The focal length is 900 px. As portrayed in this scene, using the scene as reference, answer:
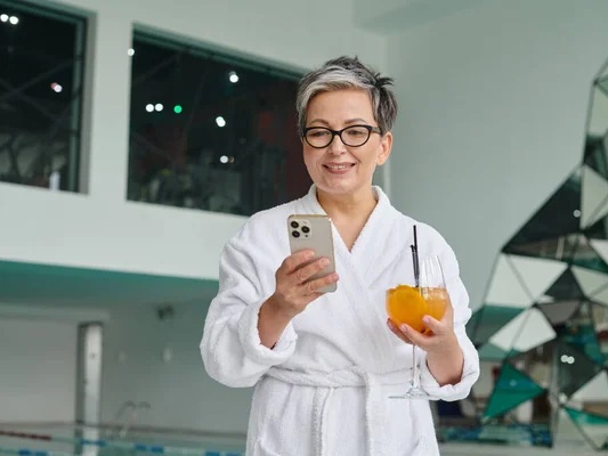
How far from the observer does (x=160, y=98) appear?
8.92 m

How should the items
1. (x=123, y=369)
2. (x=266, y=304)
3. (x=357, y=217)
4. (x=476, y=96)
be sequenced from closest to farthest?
(x=266, y=304), (x=357, y=217), (x=476, y=96), (x=123, y=369)

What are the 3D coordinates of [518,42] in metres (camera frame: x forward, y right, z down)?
(9.27, 2.22, -1.92)

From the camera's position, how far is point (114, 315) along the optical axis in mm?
15713

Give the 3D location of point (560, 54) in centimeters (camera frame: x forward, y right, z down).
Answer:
(887, 254, -172)

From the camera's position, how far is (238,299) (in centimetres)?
153

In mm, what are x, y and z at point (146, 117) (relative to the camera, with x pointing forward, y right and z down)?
(8761, -1530, -1070)

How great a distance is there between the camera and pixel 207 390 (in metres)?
12.8

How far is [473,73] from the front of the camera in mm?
9705

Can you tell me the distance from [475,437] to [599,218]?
2.55 m

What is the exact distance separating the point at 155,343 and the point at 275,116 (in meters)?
5.82

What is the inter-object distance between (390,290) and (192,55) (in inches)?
323

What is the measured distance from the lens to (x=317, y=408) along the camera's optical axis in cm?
152

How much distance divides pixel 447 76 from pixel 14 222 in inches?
194

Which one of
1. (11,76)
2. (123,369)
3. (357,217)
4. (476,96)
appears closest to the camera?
(357,217)

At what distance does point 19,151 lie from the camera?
7980 mm

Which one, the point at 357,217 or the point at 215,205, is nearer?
the point at 357,217

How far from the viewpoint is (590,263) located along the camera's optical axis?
8.55 meters

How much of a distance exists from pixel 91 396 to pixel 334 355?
15414 mm

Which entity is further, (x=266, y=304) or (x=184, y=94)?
(x=184, y=94)

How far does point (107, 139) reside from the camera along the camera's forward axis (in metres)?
8.40

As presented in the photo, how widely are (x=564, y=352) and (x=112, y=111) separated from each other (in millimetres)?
4865

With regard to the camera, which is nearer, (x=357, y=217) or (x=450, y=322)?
(x=450, y=322)
